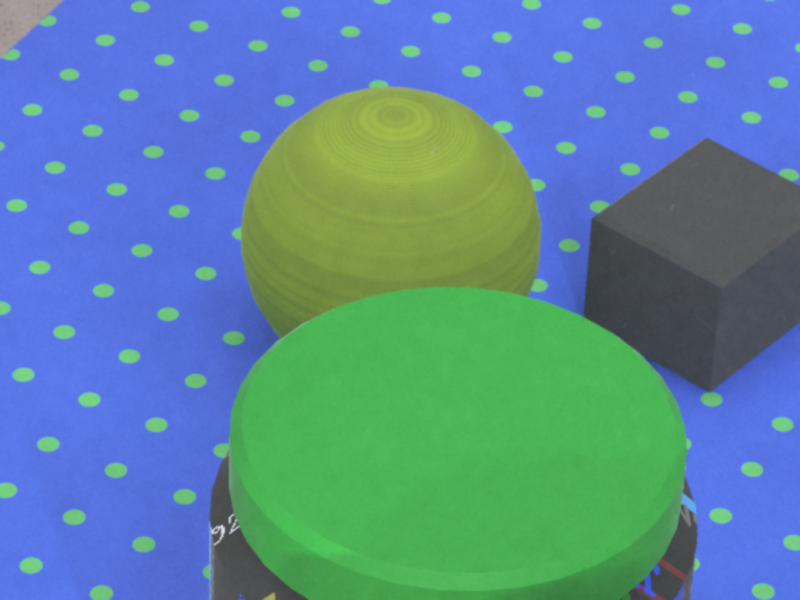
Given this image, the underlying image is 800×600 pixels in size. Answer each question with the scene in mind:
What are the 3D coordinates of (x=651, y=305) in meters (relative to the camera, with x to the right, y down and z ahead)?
(0.057, 0.001, 0.802)

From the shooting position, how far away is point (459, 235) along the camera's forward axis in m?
0.761

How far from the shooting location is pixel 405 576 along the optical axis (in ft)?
1.844

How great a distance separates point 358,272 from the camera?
2.491 feet

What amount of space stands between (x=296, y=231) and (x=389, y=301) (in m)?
0.153

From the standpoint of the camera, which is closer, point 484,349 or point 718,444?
point 484,349

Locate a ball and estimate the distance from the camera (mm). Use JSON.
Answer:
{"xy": [386, 206], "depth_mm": 758}

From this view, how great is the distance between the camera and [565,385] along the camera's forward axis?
598 mm

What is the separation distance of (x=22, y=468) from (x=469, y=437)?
0.698 ft

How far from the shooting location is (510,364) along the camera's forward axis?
0.602m

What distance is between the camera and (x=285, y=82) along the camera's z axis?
89.2 cm

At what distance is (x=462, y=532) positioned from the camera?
569mm

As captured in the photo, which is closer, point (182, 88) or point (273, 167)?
point (273, 167)

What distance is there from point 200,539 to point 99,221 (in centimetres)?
11.3

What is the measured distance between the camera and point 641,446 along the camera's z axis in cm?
58.6

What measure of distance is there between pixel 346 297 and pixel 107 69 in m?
0.157

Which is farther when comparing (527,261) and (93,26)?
(93,26)

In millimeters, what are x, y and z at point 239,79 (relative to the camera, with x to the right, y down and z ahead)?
(-40, -55, 893)
